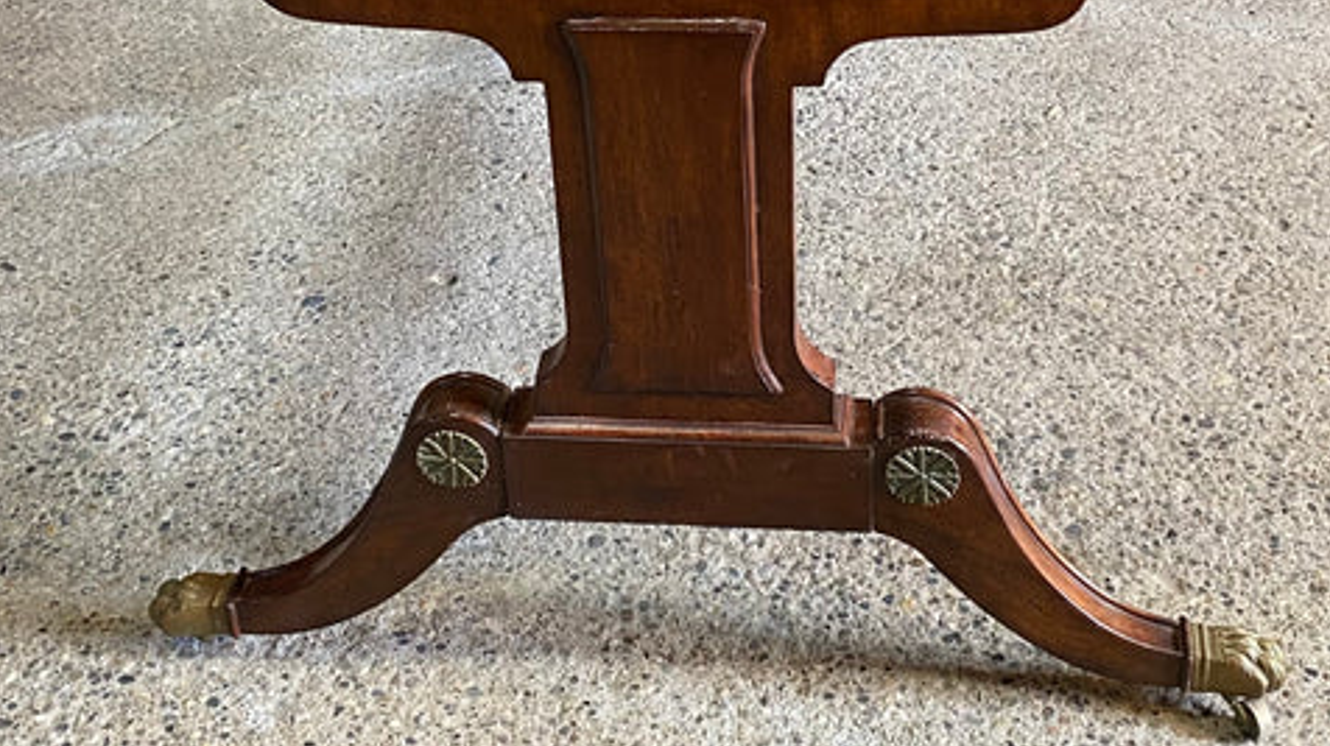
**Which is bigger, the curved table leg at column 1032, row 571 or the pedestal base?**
pedestal base

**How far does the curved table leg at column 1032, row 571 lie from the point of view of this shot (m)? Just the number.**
1.76

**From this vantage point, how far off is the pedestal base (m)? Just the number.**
1.76

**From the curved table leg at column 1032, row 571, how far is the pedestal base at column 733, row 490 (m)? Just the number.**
0.18

